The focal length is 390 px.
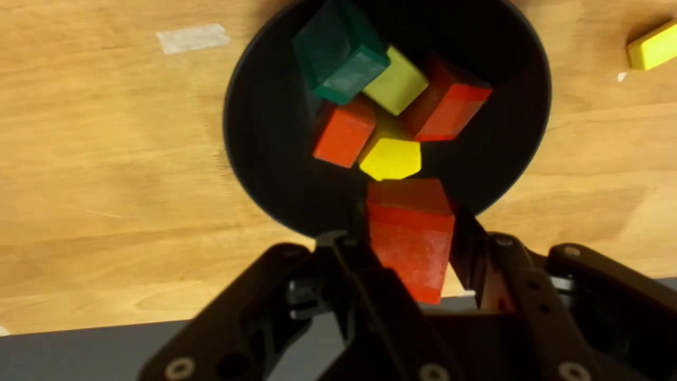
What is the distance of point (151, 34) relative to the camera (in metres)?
0.230

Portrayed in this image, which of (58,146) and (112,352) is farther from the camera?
(112,352)

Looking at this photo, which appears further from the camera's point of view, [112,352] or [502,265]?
[112,352]

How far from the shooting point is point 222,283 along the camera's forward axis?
0.398 metres

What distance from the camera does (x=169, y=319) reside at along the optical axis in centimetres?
44.0

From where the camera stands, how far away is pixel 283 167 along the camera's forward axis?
0.254m

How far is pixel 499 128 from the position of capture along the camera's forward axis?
0.777 feet

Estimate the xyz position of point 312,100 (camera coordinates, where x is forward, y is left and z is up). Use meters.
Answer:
(0.258, 0.018, 0.061)

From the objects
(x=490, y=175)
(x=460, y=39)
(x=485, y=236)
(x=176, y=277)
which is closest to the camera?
(x=485, y=236)

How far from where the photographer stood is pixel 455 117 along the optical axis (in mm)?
230

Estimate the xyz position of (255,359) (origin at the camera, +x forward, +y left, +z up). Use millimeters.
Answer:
(83, 18, -35)

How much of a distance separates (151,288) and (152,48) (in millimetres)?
260

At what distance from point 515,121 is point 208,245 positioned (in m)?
0.275

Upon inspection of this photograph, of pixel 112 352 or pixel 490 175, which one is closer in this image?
pixel 490 175

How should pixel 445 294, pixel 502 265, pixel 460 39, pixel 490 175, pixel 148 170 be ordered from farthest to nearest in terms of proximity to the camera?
pixel 445 294, pixel 148 170, pixel 490 175, pixel 460 39, pixel 502 265

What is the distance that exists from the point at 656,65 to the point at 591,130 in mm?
54

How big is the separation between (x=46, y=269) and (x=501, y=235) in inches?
16.41

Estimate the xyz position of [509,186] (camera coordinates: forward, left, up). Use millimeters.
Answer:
(232, -101, 4)

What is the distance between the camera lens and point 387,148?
0.781ft

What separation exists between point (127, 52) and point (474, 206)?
23.6cm

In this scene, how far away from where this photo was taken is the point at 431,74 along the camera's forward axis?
0.746ft

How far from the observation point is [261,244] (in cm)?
36.0

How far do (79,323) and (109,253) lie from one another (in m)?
0.142
